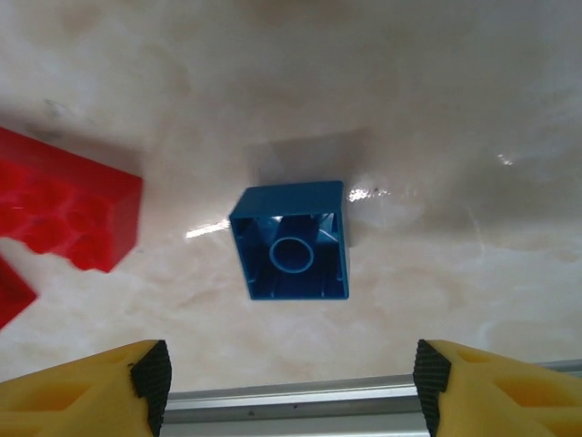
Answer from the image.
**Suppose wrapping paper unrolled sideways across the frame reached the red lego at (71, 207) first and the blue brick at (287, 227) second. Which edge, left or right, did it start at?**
left

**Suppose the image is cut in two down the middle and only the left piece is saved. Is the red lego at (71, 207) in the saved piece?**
yes

